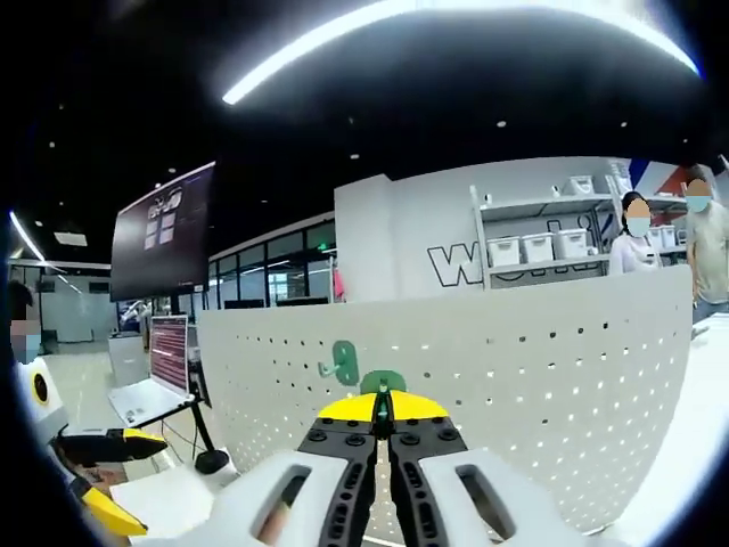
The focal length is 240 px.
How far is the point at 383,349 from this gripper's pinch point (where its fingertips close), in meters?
0.07

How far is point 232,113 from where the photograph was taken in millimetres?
1468

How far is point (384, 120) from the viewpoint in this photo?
1.94 meters

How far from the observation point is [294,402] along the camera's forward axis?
24.4cm

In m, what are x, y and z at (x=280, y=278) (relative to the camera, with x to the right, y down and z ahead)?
(-1.791, -0.042, 4.192)

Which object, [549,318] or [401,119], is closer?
[549,318]

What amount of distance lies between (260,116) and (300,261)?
2.67 m

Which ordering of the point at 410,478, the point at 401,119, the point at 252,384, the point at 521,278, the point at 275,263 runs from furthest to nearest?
the point at 275,263 → the point at 521,278 → the point at 401,119 → the point at 252,384 → the point at 410,478

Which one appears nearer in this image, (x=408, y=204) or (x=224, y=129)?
(x=224, y=129)

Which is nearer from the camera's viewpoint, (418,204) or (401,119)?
(401,119)

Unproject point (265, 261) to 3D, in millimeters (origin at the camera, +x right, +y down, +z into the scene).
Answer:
(-2191, -379, 4349)

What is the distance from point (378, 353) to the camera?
0.20m

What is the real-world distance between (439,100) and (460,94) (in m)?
0.21

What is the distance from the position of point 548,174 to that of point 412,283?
7.083 feet

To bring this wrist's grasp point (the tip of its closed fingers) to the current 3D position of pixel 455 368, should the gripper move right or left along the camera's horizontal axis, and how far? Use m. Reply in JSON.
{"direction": "right", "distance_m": 0.049}

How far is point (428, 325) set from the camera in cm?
18.4

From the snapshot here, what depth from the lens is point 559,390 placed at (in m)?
0.14

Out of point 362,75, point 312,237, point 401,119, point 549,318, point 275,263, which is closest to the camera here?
point 549,318

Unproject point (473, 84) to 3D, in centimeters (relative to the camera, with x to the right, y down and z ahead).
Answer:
(80.0, -164.9, 140.3)

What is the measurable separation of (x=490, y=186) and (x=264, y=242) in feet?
13.33

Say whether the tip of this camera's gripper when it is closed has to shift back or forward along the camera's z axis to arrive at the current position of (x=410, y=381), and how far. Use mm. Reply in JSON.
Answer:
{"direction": "forward", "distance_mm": 61}

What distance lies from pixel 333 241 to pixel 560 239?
10.261 feet

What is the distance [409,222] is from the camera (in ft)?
9.24

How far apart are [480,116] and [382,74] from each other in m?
1.05

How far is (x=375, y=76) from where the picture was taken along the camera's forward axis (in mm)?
1393

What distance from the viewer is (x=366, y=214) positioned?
2819 mm

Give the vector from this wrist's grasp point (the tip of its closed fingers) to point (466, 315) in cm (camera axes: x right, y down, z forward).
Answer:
(5.5, -3.0, 4.5)
